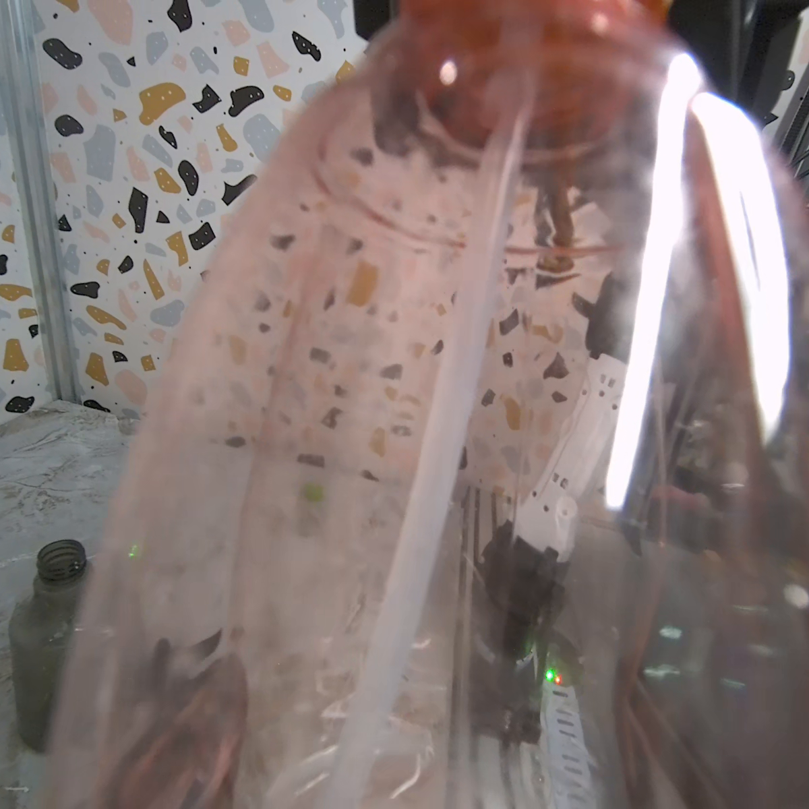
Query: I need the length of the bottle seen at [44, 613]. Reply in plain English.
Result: In the real world, the longest dimension of the bottle seen at [44, 613] is about 13.8 cm.
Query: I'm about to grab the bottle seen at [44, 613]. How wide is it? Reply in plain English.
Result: For the bottle seen at [44, 613], the width is 4.2 cm.
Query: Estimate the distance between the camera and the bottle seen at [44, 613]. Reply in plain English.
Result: The depth at the bottle seen at [44, 613] is 31.7 cm.
